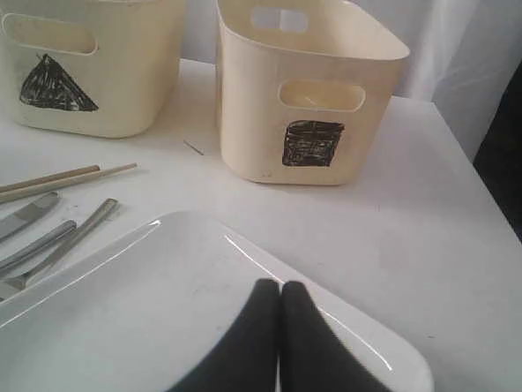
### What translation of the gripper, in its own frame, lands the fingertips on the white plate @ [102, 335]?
left: 10.8 centimetres, down: 10.2 centimetres, forward: 12.2 centimetres

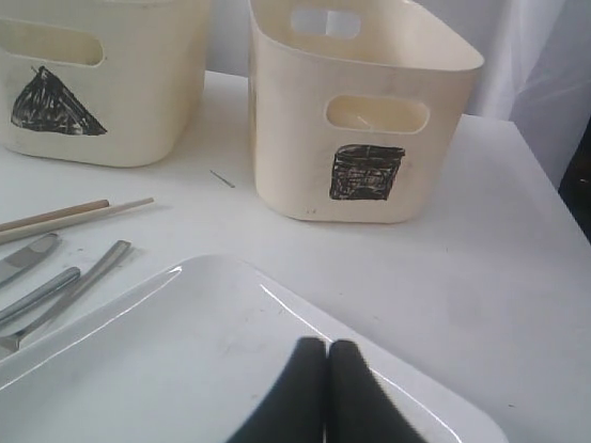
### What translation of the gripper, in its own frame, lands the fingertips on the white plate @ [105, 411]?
left: 11.0 centimetres, down: 10.3 centimetres, forward: 11.9 centimetres

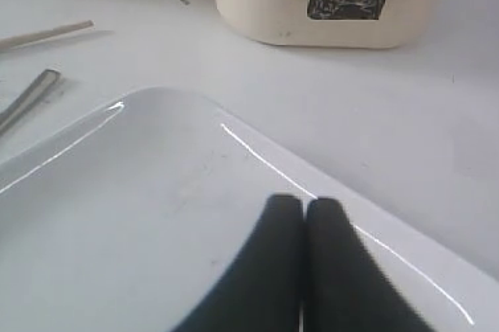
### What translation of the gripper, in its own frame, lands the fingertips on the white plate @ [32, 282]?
left: 10.8 centimetres, down: 10.1 centimetres, forward: 11.9 centimetres

